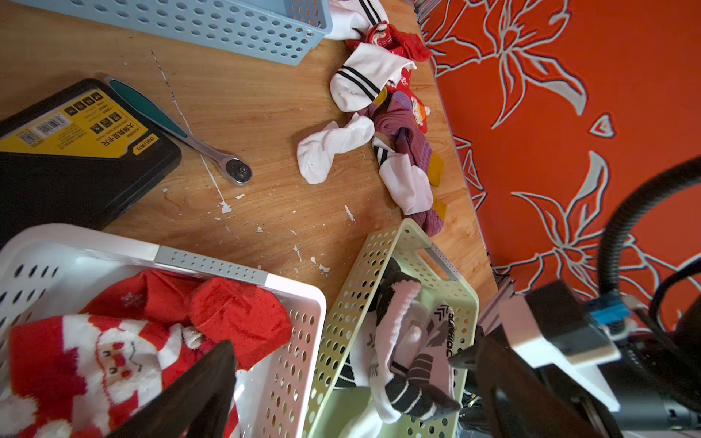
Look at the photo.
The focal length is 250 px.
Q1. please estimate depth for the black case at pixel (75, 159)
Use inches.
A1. I'd say 7.7 inches.

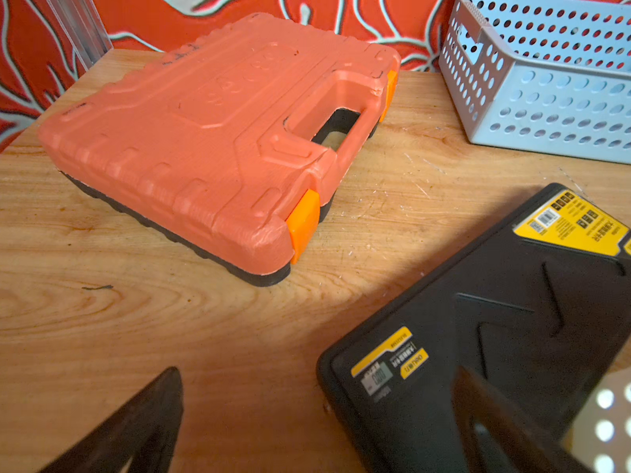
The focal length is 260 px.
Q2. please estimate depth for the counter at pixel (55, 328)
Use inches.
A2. I'd say 6.1 inches.

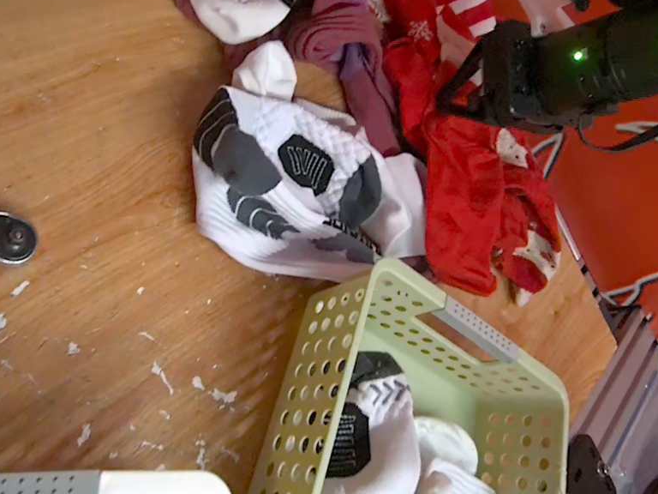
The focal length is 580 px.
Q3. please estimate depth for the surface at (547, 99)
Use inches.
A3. I'd say 14.6 inches.

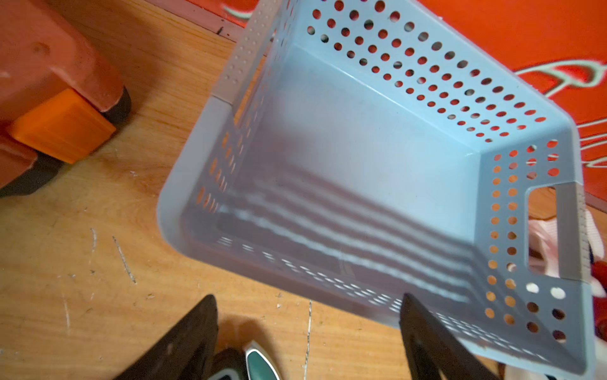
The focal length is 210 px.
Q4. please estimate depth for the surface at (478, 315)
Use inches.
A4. I'd say 8.5 inches.

